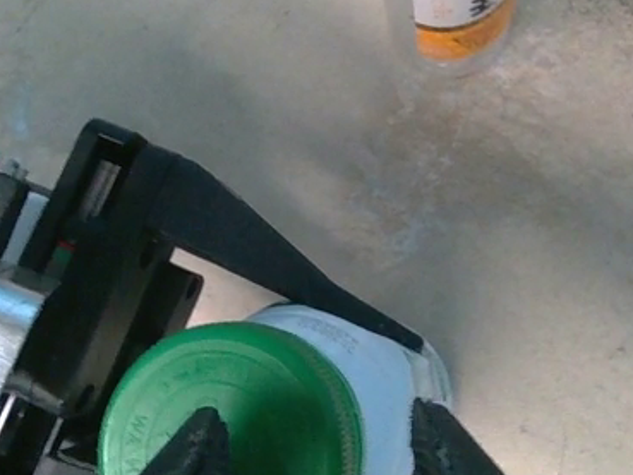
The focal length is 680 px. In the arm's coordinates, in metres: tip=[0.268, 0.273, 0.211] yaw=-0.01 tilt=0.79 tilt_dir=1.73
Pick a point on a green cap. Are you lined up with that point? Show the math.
Green cap: at (289, 412)
Spot straight below the gripper: (325, 440)
Gap right in the picture ~ -0.006 m
Gap up in the picture ~ 0.004 m
Picture right, in the arm's axes = (cos(yaw), sin(yaw)) = (cos(-0.01), sin(-0.01)) = (1.000, -0.010)
Picture up, in the arm's axes = (-sin(yaw), cos(yaw)) = (0.010, 1.000)
Move = gap right * picture right + gap up * picture up = -0.006 * (1.000, -0.010) + 0.004 * (0.010, 1.000) = (-0.006, 0.004) m
Target = tip + move = (0.268, 0.273) + (-0.006, 0.004) = (0.262, 0.277) m
Distance to move = sqrt((-0.006)**2 + 0.004**2) = 0.007 m
Lined up (within 0.02 m)? 0.007 < 0.02, so yes
